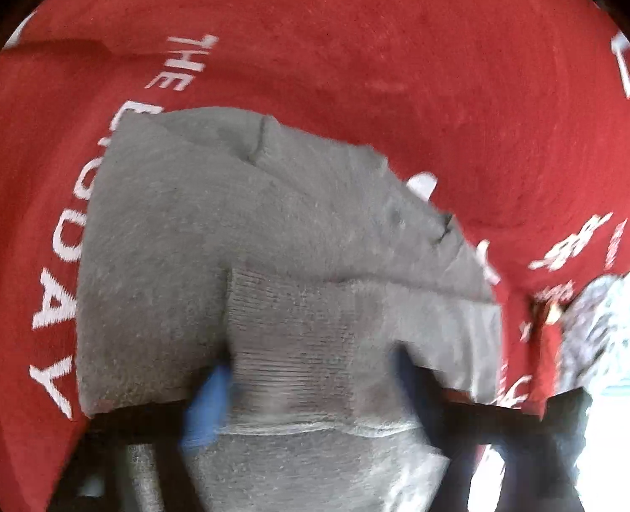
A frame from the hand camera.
Given the ribbed cuff at (297, 346) and pixel (308, 228), return the one farther from the camera. pixel (308, 228)
Which is closer to the camera if you compare pixel (464, 292) and pixel (257, 193)? pixel (257, 193)
Measure the small grey sweatshirt at (213, 241) to the ribbed cuff at (297, 346), straight line. Give it in cm. Digits only. 6.8
I'd like to know the distance between the red blanket at (377, 64) and pixel (187, 342). Give it in cm. Digits only. 18.9
Checking: how far is the small grey sweatshirt at (213, 241) from my camera right now (cm)? Digits only. 12.0
What distance is there between pixel (200, 287) and pixel (308, 228) (cm)? Digits only. 7.1
Please tell me the depth of the red blanket at (377, 64) as seen from the camera. Give it in cm. Digits only. 13.1
